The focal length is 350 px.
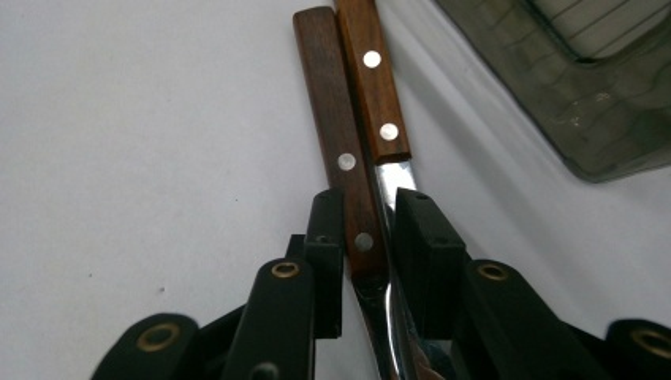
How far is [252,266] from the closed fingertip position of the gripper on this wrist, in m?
0.040

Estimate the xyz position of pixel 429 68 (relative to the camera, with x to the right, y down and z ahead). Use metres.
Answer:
(0.035, -0.045, 0.128)

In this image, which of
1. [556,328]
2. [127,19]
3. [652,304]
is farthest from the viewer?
[127,19]

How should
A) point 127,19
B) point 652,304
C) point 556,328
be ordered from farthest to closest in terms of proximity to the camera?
1. point 127,19
2. point 652,304
3. point 556,328

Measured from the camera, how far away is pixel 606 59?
85 mm

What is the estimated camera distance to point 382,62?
0.368 ft

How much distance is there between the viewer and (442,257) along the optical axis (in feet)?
0.225

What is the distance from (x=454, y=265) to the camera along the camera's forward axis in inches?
2.72

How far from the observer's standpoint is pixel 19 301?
0.363ft

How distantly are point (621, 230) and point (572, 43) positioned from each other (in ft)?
0.232

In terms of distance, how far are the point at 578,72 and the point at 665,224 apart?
66mm

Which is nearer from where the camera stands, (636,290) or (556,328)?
(556,328)

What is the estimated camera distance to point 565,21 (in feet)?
0.430

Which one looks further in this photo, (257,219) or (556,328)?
(257,219)

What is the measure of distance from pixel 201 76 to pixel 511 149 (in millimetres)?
115

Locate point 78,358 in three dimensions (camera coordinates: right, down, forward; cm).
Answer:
(-8.0, 5.3, 10.7)

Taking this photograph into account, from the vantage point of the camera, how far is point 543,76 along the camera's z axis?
10.5 centimetres

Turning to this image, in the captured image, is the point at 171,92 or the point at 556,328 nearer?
the point at 556,328

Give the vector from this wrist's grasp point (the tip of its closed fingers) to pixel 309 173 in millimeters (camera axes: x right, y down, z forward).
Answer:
(-18, -12, 6)

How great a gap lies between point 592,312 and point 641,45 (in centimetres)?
8.0

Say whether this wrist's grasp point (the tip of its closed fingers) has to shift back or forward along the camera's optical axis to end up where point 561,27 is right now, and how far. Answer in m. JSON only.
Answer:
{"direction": "forward", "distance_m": 0.018}

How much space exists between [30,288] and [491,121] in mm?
166

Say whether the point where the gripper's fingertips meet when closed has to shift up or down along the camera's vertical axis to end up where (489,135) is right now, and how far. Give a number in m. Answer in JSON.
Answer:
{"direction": "up", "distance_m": 0.026}

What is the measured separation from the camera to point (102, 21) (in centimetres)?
13.2

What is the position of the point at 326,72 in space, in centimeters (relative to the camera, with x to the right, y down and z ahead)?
(-0.3, -4.2, 12.1)

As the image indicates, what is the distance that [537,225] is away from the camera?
115mm

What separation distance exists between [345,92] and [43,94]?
112 millimetres
